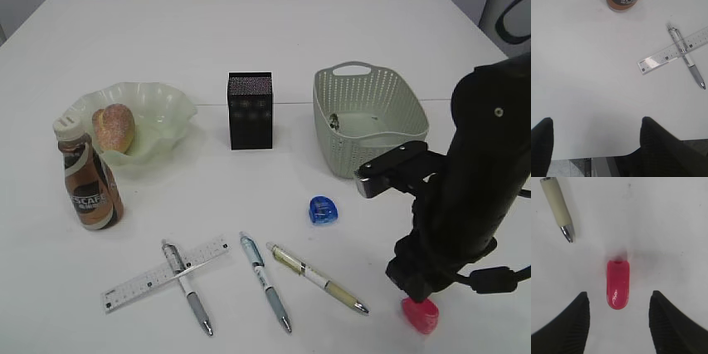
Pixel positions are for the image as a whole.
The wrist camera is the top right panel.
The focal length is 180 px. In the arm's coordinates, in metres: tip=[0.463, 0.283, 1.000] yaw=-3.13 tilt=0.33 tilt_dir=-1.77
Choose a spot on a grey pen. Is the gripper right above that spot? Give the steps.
Grey pen: at (685, 55)
Going straight down, the gripper lands at: (586, 93)
Gap right in the image ≈ 0.191 m
Gap up in the image ≈ 0.077 m
Image right, in the arm's axes = (cos(yaw), sin(yaw)) = (cos(-3.13), sin(-3.13)) = (-1.000, -0.012)
Image up, in the arm's axes = (-sin(yaw), cos(yaw)) = (0.012, -1.000)
Move = gap right · image right + gap up · image up = 0.191 · (-1.000, -0.012) + 0.077 · (0.012, -1.000) = (-0.190, -0.079) m
Target = tip + move = (0.463, 0.283) + (-0.190, -0.079) = (0.273, 0.204) m
Length of the move = √((-0.190)² + (-0.079)²) = 0.206 m
Lined up (within 0.02 m)? 0.206 ≥ 0.02, so no
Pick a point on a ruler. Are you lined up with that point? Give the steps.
Ruler: at (676, 52)
Going straight down, the gripper lands at: (586, 93)
Gap right in the image ≈ 0.174 m
Gap up in the image ≈ 0.082 m
Image right, in the arm's axes = (cos(yaw), sin(yaw)) = (cos(-3.13), sin(-3.13)) = (-1.000, -0.012)
Image up, in the arm's axes = (-sin(yaw), cos(yaw)) = (0.012, -1.000)
Move = gap right · image right + gap up · image up = 0.174 · (-1.000, -0.012) + 0.082 · (0.012, -1.000) = (-0.173, -0.084) m
Target = tip + move = (0.463, 0.283) + (-0.173, -0.084) = (0.290, 0.199) m
Length of the move = √((-0.173)² + (-0.084)²) = 0.192 m
Lined up (within 0.02 m)? 0.192 ≥ 0.02, so no
